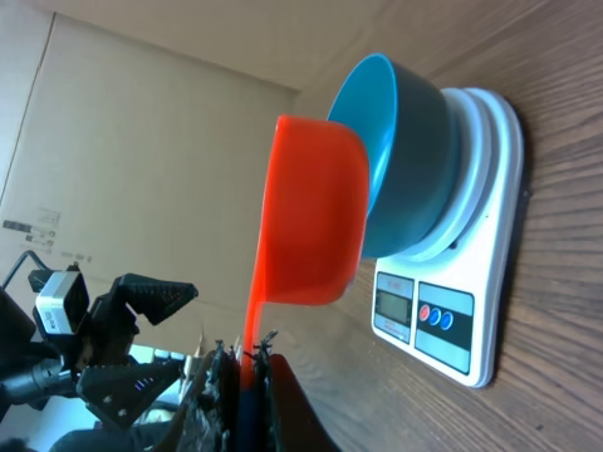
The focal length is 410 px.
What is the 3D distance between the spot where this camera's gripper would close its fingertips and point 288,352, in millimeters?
633

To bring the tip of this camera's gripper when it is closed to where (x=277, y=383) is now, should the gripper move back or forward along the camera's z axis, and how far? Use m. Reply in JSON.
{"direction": "back", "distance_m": 0.019}

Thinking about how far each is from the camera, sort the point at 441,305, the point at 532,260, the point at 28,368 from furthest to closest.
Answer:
the point at 28,368 → the point at 441,305 → the point at 532,260

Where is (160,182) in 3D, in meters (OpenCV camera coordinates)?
(-0.373, -0.114, 1.042)

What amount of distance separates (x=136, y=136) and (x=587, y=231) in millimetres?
990

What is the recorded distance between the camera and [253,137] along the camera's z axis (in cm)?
108.5

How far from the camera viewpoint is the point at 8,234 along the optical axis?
0.97 m

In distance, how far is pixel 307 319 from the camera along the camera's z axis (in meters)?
0.65

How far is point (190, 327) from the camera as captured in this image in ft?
3.65

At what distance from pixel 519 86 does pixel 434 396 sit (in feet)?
0.81

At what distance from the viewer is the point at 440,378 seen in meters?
0.33

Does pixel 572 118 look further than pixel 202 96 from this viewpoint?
No

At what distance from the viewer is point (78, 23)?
935 millimetres

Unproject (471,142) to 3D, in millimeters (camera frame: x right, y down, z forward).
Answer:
(115, -57, 290)

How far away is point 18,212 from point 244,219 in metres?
0.58

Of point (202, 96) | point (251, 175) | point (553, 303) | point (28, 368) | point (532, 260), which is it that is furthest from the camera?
point (251, 175)

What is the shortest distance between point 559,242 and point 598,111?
8.0 cm

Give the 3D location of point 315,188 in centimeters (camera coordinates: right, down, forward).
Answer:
(0.3, -0.9, 10.3)

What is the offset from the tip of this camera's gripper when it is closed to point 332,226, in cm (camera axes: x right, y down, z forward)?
(1.8, -3.4, 0.9)

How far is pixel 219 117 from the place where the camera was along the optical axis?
105.2cm

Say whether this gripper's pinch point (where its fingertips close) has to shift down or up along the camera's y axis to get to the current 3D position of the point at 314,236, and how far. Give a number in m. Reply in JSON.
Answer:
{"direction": "up", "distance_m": 0.032}

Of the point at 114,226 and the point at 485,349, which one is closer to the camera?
the point at 485,349

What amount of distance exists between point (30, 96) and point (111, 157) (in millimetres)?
242

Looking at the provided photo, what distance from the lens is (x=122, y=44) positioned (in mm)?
966

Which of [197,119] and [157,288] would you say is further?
[197,119]

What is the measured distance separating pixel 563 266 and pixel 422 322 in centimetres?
11.4

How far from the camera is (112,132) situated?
996 mm
